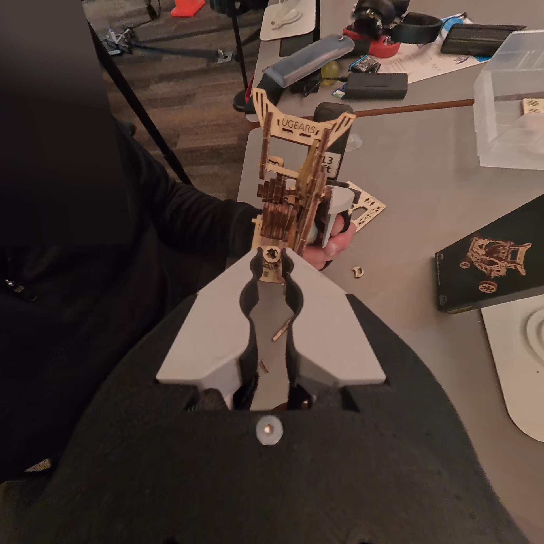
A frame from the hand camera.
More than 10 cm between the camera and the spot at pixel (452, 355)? yes
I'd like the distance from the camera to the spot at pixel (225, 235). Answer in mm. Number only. 364
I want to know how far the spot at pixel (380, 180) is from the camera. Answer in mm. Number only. 435
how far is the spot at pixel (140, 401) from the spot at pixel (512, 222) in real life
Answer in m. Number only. 0.358
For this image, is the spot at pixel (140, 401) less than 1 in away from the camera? no
